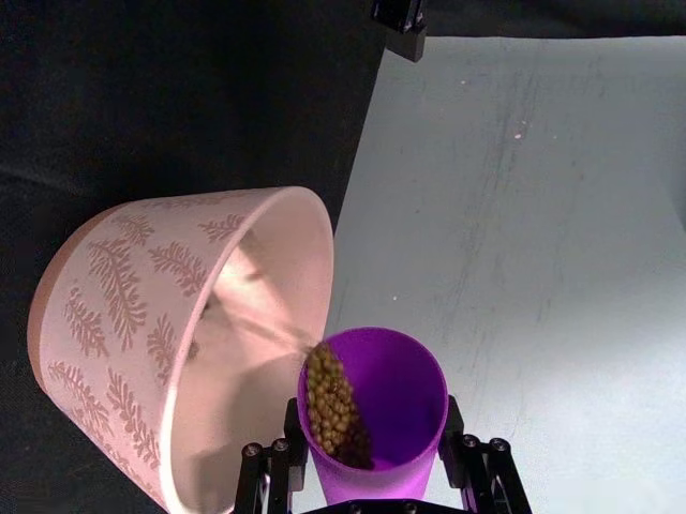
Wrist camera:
i need the depth for the cup located at (391, 402)
Report lengths in centimetres.
16.9 cm

i need the depth for point (102, 133)
Report lengths in centimetres.
16.2 cm

Which is further into the scene, point (563, 456) or the leaf-patterned bowl located at (118, 311)?
point (563, 456)

How far apart, point to point, are the cup located at (391, 402) and the leaf-patterned bowl located at (118, 311) in centimetres?
10.5 cm

Between point (625, 489) and point (51, 201), which is further from where the shot was taken?
point (625, 489)

